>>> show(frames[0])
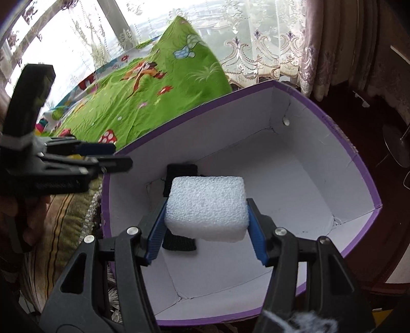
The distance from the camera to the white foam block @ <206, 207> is 10.4 centimetres.
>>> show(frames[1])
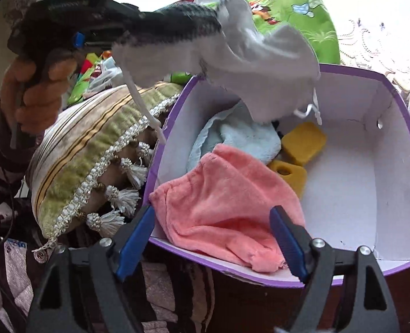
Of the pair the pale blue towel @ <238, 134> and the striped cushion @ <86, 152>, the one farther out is the pale blue towel.
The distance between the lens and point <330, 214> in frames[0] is 19.0 centimetres.
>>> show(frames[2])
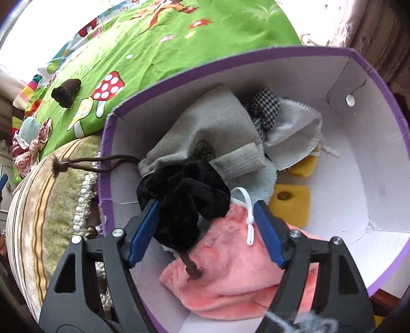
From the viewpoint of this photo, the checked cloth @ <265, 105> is 14.2 centimetres away.
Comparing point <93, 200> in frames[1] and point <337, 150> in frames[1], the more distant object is point <337, 150> in frames[1].
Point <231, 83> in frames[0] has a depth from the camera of 94.0 centimetres.
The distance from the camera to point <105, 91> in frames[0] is 43.5 centimetres.
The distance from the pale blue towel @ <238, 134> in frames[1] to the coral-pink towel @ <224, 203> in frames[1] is 11.7 centimetres.
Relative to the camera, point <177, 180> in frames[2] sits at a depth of 13.4 centimetres.
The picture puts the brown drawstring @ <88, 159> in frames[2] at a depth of 12.1 centimetres.
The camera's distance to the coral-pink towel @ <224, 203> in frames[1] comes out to 19.6 centimetres.
